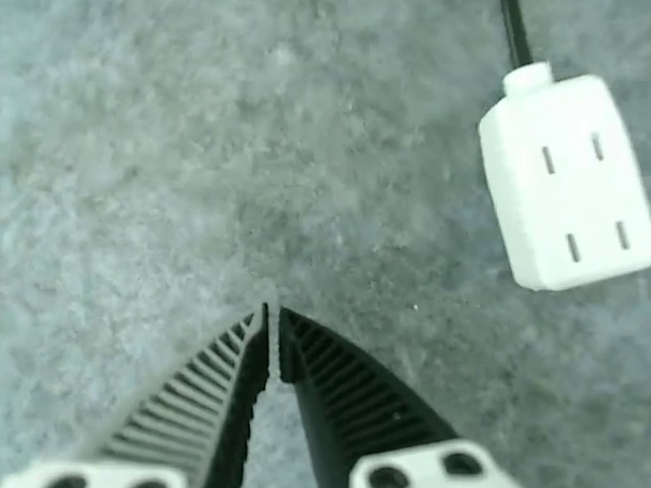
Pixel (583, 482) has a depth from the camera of 13.0 cm.
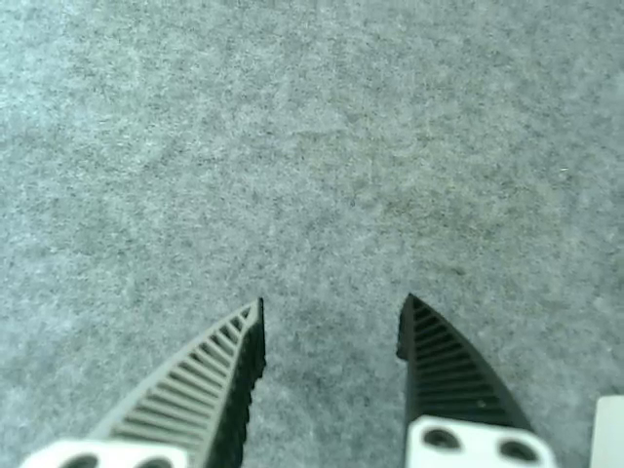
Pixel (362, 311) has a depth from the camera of 17.4 cm.
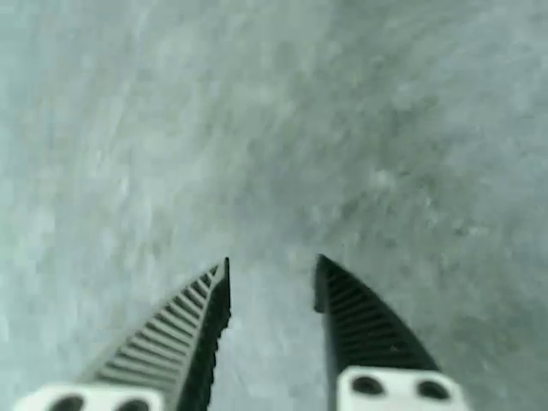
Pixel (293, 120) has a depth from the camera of 14.4 cm.
